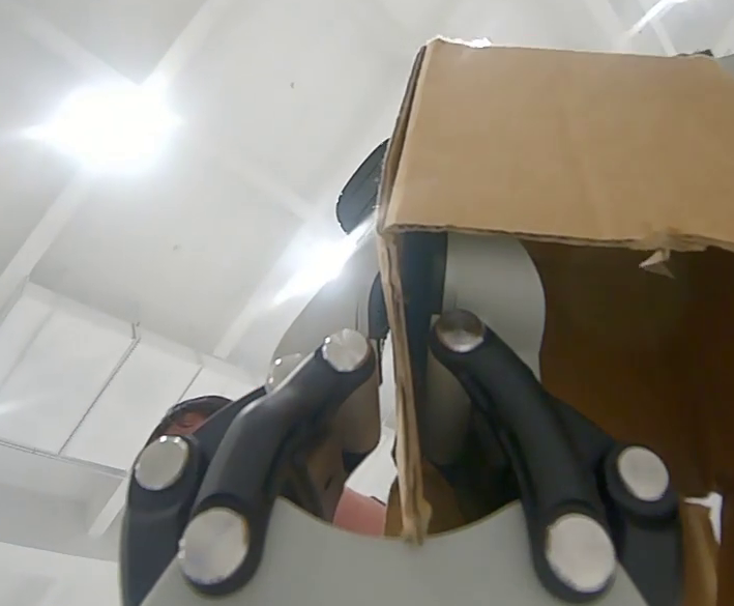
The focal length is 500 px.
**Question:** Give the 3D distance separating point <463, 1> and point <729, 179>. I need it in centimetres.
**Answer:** about 390.4 centimetres

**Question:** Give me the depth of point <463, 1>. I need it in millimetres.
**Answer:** about 3275 millimetres

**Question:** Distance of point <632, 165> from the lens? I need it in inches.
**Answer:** about 3.5 inches

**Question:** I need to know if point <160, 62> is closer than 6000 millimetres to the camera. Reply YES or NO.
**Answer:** YES

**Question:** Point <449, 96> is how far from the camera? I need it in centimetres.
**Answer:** about 11.1 centimetres

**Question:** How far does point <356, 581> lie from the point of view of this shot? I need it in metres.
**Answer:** about 0.062 metres

